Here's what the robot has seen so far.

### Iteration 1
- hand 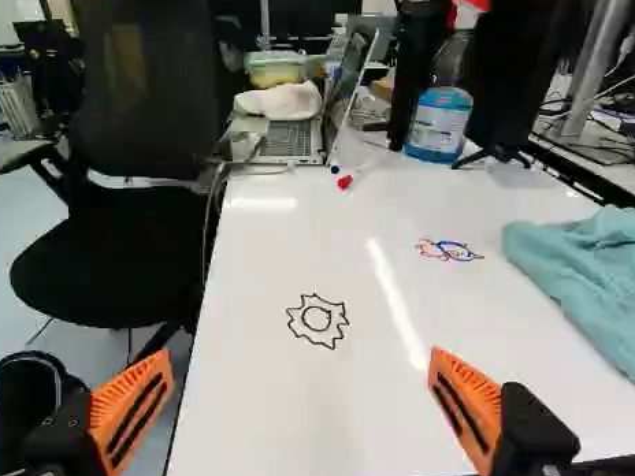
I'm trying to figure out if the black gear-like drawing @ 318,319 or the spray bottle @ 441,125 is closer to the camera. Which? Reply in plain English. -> That's the black gear-like drawing.

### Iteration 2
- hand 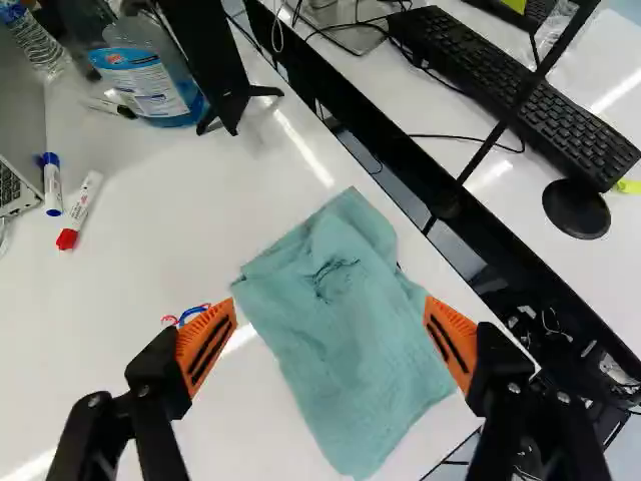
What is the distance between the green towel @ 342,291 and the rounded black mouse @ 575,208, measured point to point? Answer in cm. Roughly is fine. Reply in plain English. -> About 33 cm.

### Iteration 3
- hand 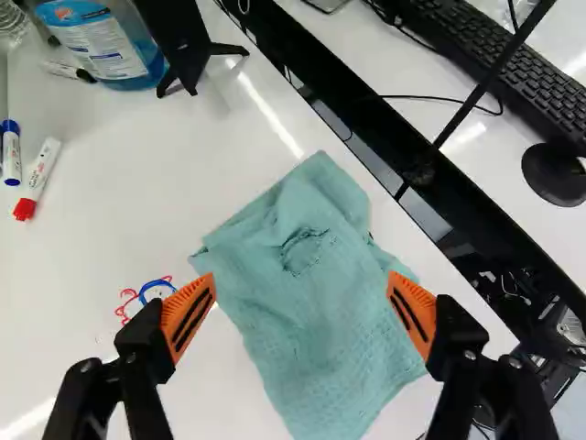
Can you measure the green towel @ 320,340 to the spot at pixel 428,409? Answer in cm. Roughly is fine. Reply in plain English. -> Roughly 12 cm in a straight line.
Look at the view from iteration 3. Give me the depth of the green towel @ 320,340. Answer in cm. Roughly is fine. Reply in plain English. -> That's 21 cm.
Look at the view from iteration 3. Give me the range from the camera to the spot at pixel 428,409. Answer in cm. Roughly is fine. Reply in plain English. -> The spot at pixel 428,409 sits about 20 cm away.

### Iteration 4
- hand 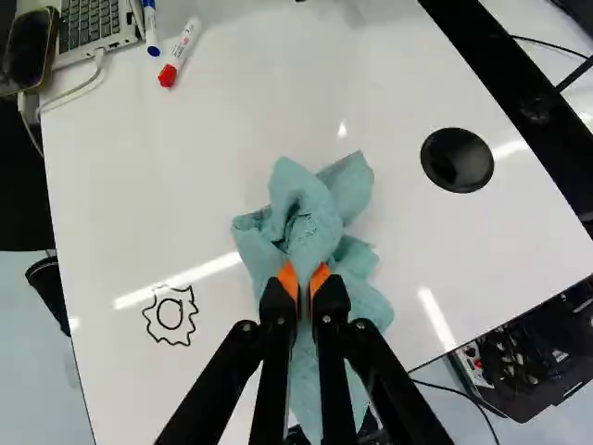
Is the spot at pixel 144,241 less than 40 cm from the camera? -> yes
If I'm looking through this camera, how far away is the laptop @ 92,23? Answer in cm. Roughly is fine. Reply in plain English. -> It's roughly 33 cm from the lens.
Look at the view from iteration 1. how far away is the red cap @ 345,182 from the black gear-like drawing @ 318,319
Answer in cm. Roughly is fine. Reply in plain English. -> Approximately 32 cm.

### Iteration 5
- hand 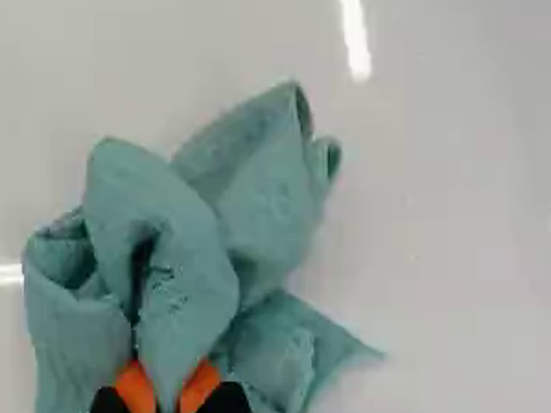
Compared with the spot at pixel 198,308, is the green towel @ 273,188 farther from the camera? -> yes
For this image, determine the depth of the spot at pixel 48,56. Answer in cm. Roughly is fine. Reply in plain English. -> Looks like 24 cm.
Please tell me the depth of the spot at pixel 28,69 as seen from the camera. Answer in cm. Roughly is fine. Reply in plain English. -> 23 cm, roughly.

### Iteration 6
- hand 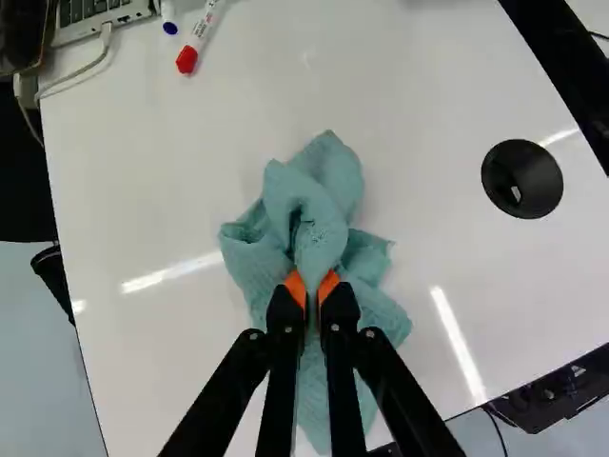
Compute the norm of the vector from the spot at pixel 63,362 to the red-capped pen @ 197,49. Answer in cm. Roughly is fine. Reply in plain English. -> Roughly 146 cm in a straight line.
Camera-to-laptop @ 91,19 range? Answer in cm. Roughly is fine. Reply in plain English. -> Its depth is about 28 cm.
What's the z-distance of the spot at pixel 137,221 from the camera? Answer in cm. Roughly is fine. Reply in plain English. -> Its depth is about 25 cm.
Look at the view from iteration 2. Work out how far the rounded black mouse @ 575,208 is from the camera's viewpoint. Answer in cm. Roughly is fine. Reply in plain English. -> I'd estimate 31 cm.
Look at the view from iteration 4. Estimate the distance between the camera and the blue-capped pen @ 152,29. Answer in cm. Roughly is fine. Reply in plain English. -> Close to 32 cm.
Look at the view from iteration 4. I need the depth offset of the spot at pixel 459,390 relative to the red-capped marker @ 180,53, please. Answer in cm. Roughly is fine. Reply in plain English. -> It's 59 cm deeper.
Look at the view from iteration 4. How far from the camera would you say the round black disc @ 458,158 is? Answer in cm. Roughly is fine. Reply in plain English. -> The camera is 27 cm from the round black disc @ 458,158.
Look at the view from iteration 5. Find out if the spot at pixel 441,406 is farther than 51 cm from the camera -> no
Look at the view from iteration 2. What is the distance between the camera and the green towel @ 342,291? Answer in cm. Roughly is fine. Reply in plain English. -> I'd estimate 26 cm.
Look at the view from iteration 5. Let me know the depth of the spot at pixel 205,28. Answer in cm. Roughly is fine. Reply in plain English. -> It's roughly 26 cm from the lens.
